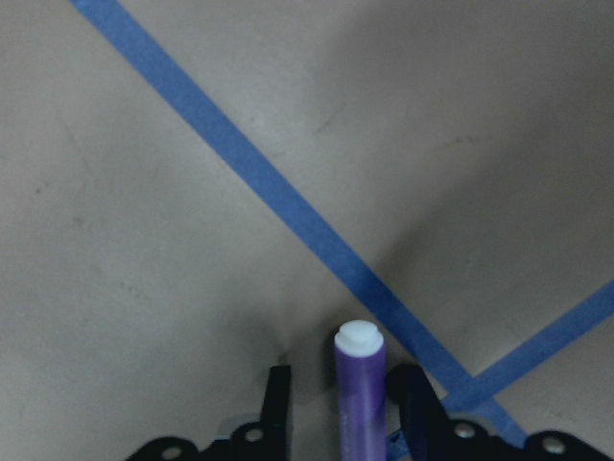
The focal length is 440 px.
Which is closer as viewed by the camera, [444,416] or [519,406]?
[444,416]

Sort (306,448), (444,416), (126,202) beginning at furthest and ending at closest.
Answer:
(306,448)
(126,202)
(444,416)

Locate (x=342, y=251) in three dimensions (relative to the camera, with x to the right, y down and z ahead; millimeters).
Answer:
(10, 6, 141)

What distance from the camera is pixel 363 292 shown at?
0.145 metres

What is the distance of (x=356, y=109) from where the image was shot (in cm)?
12.8

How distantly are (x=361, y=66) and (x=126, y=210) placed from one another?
85 millimetres

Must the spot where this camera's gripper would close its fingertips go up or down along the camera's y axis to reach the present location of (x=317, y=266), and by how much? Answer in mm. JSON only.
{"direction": "up", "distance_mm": 46}

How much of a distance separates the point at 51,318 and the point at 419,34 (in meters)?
0.152

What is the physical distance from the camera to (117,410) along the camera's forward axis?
0.545ft

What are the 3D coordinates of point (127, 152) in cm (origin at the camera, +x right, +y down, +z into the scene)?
(-5.6, -2.5, 13.7)

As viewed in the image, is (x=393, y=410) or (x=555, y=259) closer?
(x=555, y=259)

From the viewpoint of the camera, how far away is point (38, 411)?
0.169 m

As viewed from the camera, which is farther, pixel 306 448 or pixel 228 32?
pixel 306 448

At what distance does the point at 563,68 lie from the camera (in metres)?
0.121

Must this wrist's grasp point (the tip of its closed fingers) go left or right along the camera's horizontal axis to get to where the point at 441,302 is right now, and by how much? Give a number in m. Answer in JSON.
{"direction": "right", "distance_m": 0.030}

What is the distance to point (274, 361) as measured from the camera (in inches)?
6.09

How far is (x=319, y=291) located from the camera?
0.146 m

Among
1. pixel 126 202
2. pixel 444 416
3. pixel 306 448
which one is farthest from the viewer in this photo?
pixel 306 448

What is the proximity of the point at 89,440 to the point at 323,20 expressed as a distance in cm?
17.2

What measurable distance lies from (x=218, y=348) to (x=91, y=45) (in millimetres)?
103

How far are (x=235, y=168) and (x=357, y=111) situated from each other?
0.132 feet

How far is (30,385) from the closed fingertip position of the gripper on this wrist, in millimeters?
117

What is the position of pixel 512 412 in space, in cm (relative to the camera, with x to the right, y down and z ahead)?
(7.0, 6.2, 15.4)

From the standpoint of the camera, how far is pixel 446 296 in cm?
14.3

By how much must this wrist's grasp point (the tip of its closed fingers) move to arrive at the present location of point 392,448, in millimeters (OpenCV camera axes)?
(18, 21, 2)

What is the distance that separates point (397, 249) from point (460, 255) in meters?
0.020

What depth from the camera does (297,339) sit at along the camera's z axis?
0.497 feet
